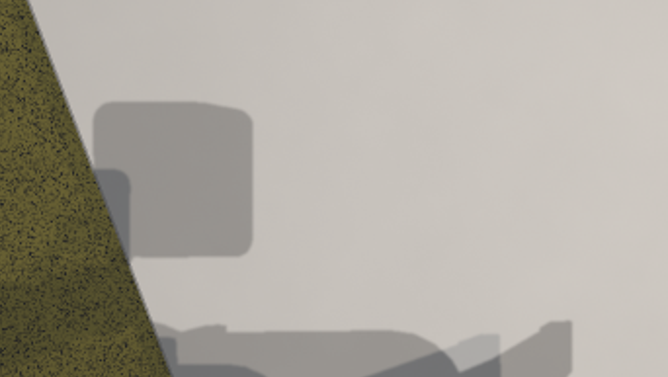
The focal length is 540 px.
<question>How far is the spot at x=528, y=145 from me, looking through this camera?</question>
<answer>7.2 inches</answer>
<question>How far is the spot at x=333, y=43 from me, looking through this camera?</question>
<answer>7.6 inches</answer>
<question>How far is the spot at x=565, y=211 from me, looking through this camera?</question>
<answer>7.2 inches</answer>
